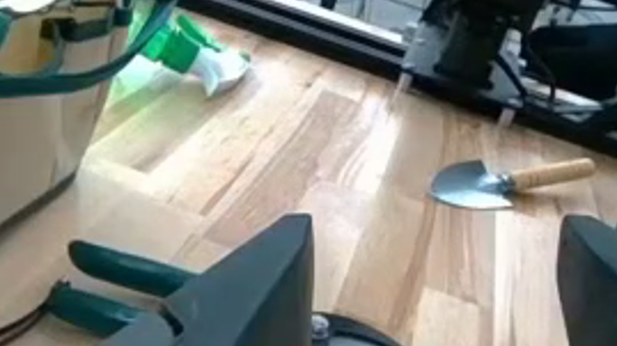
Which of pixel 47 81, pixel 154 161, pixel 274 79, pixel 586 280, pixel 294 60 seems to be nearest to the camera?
pixel 586 280

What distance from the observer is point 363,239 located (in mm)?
476

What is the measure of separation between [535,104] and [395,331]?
425 mm

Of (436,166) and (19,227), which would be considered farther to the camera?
(436,166)

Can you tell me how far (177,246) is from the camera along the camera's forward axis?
41.9 cm

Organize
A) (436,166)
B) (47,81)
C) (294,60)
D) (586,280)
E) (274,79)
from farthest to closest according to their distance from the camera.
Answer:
(294,60) → (274,79) → (436,166) → (47,81) → (586,280)

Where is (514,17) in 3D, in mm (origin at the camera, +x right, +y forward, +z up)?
(203, 708, 153)

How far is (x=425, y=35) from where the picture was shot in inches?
31.90

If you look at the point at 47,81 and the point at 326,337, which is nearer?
the point at 47,81

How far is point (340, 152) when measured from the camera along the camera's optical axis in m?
0.58

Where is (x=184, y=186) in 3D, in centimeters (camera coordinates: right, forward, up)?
(-7.6, 47.4, -0.8)

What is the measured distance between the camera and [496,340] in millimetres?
417

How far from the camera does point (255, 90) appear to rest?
0.65m

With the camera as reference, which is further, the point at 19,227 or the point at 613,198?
the point at 613,198

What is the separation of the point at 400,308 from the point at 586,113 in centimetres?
44.0

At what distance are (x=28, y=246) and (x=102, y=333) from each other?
0.08 m

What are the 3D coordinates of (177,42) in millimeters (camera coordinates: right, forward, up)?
(-104, 608, 106)

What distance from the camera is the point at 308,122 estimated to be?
0.62 m

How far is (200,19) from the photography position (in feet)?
2.54

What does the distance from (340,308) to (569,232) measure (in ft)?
1.03

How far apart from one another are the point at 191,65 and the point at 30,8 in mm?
325

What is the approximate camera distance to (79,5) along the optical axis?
13.39 inches

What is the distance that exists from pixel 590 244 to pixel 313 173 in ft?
1.48
